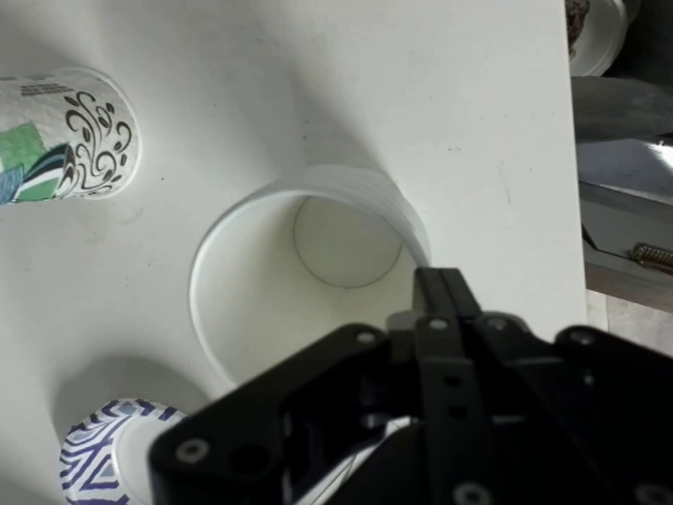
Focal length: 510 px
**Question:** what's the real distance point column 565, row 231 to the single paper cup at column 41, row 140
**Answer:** 30.5cm

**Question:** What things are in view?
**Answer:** Paper cups, a white surface, a black gripper

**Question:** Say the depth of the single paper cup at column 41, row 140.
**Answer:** 27.8cm

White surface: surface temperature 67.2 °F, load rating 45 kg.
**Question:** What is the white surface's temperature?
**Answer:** The white surface's temperature is 67.2 °F.

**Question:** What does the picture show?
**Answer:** A black gripper is at a white cup on a white surface, with two patterned cups nearby.

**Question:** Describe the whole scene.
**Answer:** A large white cup sits open towards the camera on a white surface, with a black gripper at its rim. Two patterned cups are on the left, one with black swirls and green and blue shapes, the other with purple-blue lines. Past the surface's right edge are some metallic items and part of a white container.

